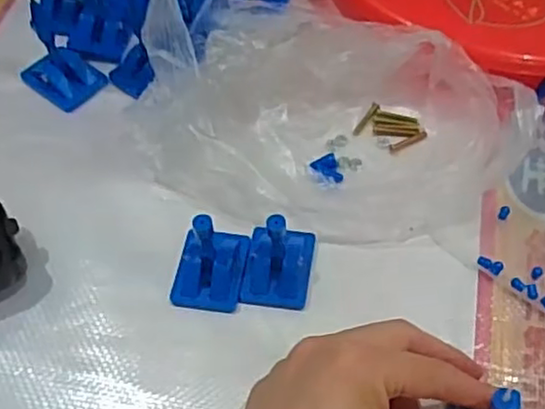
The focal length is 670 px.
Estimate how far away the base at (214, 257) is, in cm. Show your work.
Opposite edges: (209, 216), (184, 308)
True size ~ 4.8 cm
Size in pixels = sqrt((209 - 184)**2 + (308 - 216)**2) = 95 px
Distance = focal length * true size / size in pixels = 670 * 4.8 / 95 = 33.9 cm
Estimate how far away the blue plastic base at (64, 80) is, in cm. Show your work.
Opposite edges: (38, 59), (90, 99)
True size ~ 4.0 cm
Size in pixels = sqrt((90 - 38)**2 + (99 - 59)**2) = 66 px
Distance = focal length * true size / size in pixels = 670 * 4.0 / 66 = 40.6 cm
